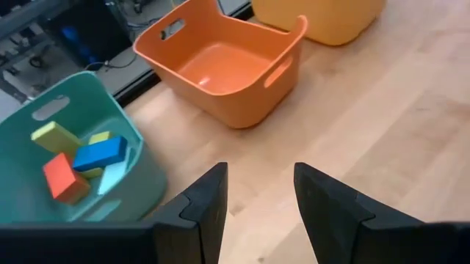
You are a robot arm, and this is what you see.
In a 1x2 grid whose cells are indexed by decreasing x, which cell contains the red block @ (69, 187), column 1 or column 0?

column 1

If the gripper and the red block @ (69, 187) were listed in the camera's left-to-right order, would the red block @ (69, 187) come last?

no

